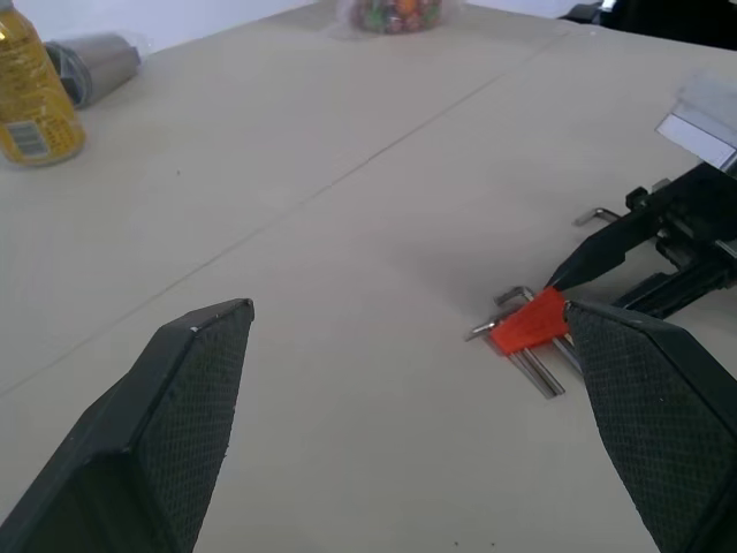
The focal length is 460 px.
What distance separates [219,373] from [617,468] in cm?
7.5

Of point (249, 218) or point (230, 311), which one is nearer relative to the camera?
point (230, 311)

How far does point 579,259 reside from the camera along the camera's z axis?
24.8 cm

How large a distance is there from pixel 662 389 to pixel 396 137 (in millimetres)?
371

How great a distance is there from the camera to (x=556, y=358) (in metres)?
0.231

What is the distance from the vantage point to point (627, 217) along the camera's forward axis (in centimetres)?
24.7

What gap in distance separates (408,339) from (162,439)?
0.617ft

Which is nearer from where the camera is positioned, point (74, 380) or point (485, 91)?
point (74, 380)

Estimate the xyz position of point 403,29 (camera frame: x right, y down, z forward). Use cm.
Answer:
(4.8, -35.7, 64.3)

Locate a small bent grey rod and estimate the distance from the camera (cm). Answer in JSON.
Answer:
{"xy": [599, 214], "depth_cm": 31.1}

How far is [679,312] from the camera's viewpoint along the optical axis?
9.46 inches

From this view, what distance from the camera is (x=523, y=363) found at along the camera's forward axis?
23.0 cm

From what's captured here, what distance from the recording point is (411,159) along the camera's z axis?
1.253ft

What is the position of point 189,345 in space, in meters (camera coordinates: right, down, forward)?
(-0.028, 0.010, 0.071)

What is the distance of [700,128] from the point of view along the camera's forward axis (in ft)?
0.628

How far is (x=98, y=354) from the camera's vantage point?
0.786ft

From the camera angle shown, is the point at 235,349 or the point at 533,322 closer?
the point at 235,349
